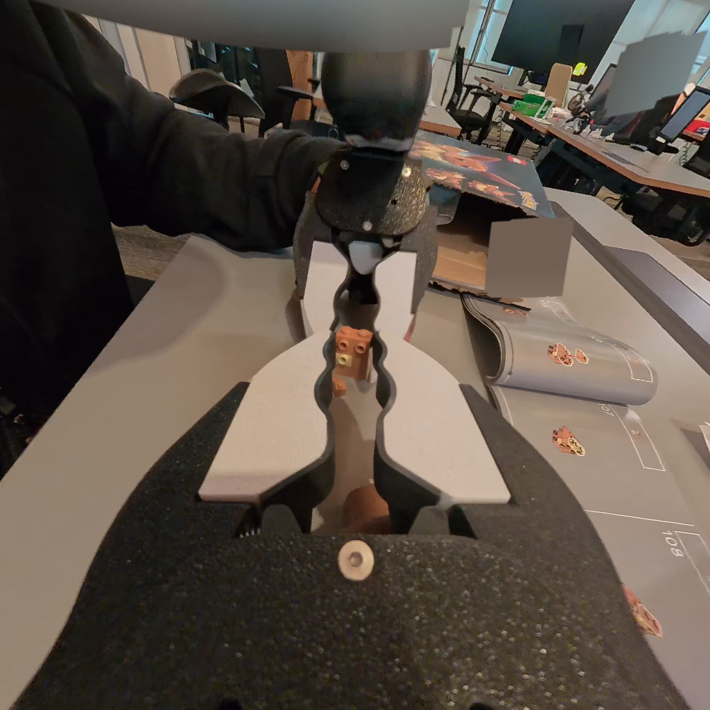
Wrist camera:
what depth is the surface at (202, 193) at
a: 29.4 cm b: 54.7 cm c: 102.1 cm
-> a: 29.4 cm
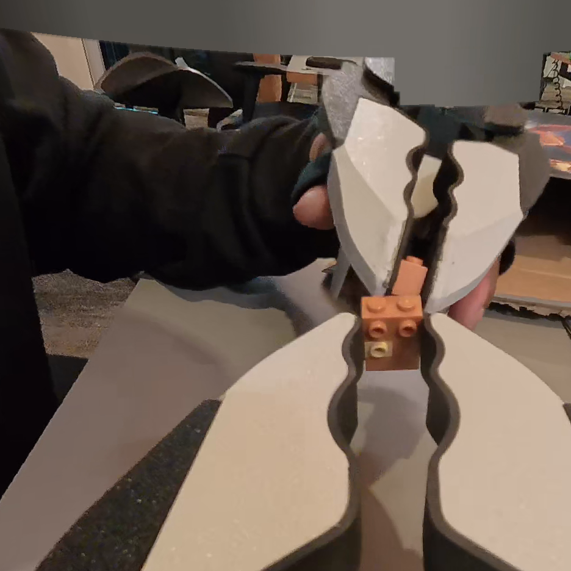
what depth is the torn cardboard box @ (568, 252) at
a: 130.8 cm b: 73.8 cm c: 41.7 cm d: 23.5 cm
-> c: 41.7 cm
